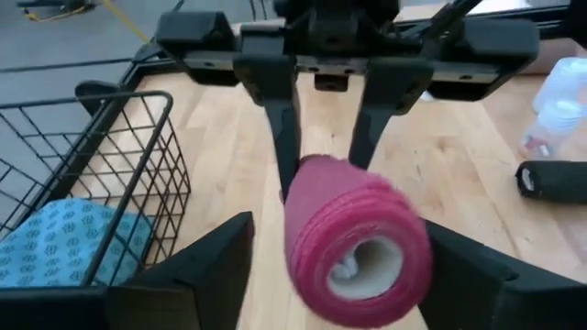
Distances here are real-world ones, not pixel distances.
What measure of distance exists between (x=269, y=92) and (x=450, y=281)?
112 millimetres

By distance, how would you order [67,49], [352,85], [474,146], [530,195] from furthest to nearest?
[67,49], [352,85], [474,146], [530,195]

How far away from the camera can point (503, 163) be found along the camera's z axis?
32.8 centimetres

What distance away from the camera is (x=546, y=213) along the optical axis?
0.934 feet

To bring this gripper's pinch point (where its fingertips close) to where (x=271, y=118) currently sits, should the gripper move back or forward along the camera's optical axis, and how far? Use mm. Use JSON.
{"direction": "forward", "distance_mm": 41}

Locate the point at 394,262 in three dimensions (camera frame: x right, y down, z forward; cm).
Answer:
(2.5, 2.4, 7.4)

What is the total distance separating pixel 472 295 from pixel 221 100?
453 mm

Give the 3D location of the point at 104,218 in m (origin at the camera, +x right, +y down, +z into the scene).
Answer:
(-0.181, 0.048, 0.277)

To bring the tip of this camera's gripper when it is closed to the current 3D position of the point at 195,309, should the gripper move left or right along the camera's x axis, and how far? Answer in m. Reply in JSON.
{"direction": "left", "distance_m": 0.030}

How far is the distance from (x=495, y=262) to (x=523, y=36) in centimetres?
11.4

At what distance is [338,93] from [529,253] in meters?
0.299

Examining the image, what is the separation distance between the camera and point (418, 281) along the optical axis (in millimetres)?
76

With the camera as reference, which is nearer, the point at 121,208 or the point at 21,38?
the point at 121,208

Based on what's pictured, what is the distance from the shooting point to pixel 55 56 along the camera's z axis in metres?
2.648

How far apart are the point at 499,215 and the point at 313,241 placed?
0.295 m

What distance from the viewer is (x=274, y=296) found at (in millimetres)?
263

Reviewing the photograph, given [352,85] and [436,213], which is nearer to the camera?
[436,213]

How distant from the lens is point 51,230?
0.855 feet

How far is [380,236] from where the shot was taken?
71mm

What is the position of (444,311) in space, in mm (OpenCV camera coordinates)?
(38, 37, 76)

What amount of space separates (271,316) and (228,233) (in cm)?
20.0

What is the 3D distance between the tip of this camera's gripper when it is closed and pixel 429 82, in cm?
8.2

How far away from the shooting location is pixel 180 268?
64 mm

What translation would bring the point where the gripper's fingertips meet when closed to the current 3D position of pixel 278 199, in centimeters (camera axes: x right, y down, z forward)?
(-3.0, 1.6, 22.1)

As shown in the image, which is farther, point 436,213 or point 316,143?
point 316,143

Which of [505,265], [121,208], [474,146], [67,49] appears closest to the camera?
[505,265]

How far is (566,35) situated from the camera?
1.547ft
